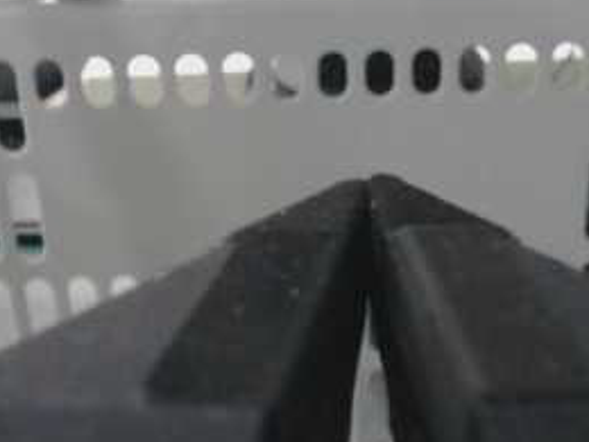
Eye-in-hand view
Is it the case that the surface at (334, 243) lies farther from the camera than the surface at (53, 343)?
yep
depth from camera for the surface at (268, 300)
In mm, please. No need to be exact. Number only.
109
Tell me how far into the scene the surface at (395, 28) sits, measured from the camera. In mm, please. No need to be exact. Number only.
406
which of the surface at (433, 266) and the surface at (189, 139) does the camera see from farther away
surface at (189, 139)
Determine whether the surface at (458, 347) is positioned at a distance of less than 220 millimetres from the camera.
yep
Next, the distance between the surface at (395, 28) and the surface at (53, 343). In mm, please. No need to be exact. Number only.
317
